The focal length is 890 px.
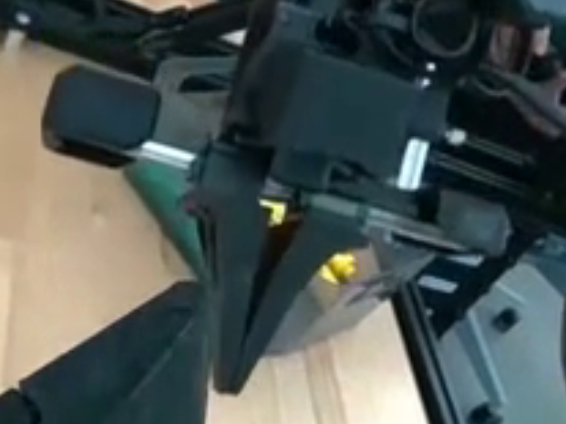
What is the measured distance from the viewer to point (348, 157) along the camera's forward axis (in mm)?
306

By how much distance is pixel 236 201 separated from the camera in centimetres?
33.3

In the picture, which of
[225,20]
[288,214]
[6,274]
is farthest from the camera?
[225,20]

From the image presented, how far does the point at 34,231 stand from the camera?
0.530 meters

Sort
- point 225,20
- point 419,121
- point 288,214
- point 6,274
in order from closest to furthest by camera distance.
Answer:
point 419,121, point 288,214, point 6,274, point 225,20

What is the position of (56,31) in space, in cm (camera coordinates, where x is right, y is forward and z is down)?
(-17.0, 65.6, -13.6)

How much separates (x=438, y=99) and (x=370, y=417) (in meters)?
0.319

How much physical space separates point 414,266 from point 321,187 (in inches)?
11.58

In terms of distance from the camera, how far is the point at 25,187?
55.3 cm

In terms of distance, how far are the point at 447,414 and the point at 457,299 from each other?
13.52 inches

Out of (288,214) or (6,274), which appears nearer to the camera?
(288,214)

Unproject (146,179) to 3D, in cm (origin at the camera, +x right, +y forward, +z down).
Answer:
(-9.2, 59.9, -2.3)

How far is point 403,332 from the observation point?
0.666m

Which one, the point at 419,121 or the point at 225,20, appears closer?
the point at 419,121

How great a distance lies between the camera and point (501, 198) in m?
0.864

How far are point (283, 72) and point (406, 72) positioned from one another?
0.044 meters

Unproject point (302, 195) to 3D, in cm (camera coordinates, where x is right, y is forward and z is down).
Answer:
(0.7, 33.1, -0.7)

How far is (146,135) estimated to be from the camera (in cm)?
32.6

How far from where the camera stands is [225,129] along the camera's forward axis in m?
0.333

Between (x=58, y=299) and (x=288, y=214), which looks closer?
(x=288, y=214)

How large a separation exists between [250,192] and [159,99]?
0.158ft

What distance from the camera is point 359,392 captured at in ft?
1.926

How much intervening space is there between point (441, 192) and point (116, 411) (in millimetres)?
289
